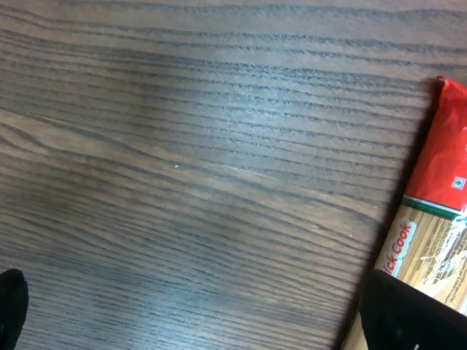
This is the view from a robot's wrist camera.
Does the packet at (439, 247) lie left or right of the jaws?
right

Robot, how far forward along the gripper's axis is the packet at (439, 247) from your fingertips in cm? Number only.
6.2

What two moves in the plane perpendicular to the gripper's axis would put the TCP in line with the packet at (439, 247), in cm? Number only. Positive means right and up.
[13.3, -3.5]

